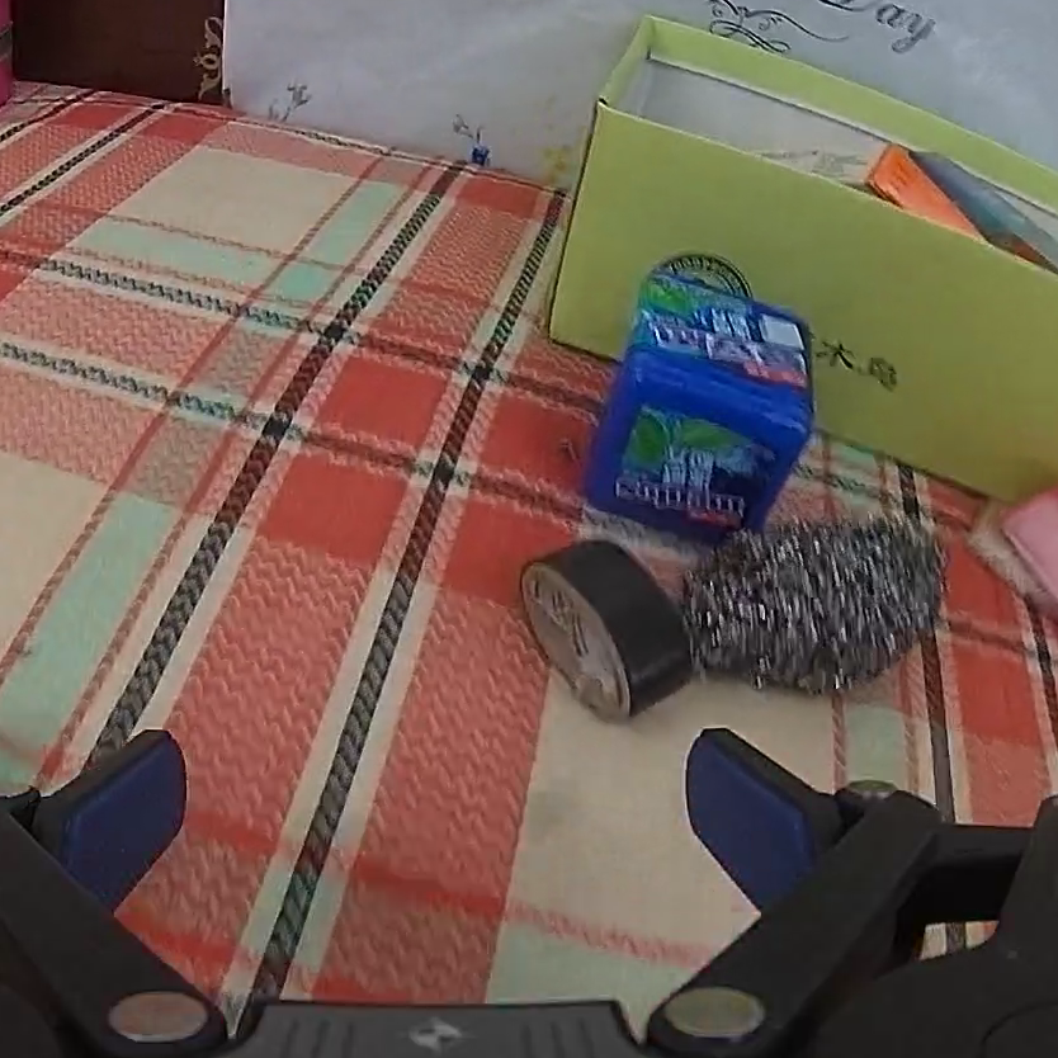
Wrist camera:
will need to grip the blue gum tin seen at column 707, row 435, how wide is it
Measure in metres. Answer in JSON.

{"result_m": 0.053}

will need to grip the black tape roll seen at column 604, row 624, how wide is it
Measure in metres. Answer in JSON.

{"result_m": 0.034}

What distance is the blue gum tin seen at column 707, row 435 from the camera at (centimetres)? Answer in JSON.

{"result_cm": 23.9}

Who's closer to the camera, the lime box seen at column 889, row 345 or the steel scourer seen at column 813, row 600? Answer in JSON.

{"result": "steel scourer"}

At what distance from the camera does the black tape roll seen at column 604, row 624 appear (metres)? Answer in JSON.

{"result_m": 0.209}

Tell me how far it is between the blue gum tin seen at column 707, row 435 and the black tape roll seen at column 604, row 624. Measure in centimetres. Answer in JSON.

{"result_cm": 6.4}

